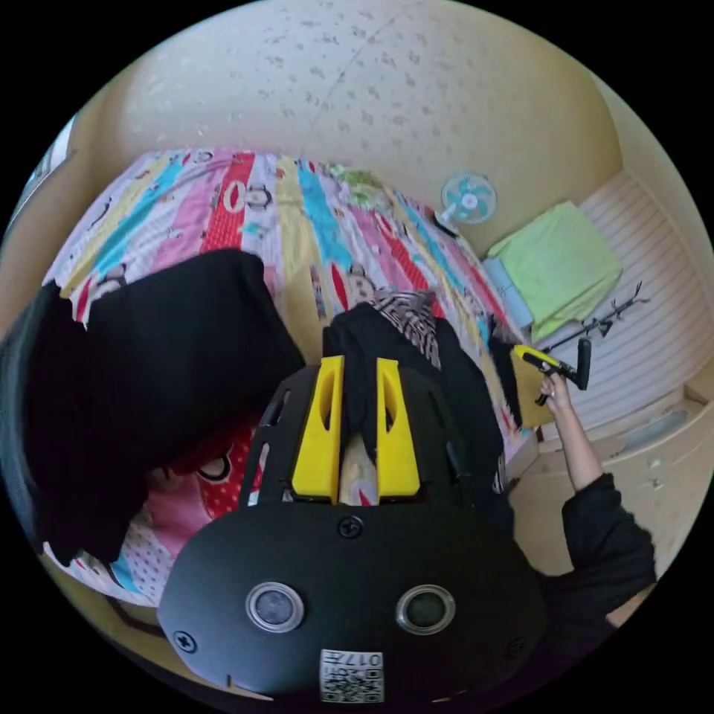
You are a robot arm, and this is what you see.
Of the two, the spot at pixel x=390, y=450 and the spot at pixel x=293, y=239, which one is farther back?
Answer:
spot at pixel x=293, y=239
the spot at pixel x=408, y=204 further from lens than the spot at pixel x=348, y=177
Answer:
Yes
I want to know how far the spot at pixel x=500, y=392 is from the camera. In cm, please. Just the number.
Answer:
67.6
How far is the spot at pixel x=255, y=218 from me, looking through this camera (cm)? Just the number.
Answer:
46.9
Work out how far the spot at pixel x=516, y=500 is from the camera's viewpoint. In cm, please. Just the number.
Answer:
107.7
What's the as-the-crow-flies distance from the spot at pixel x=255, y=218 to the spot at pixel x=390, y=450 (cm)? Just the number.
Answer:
66.9
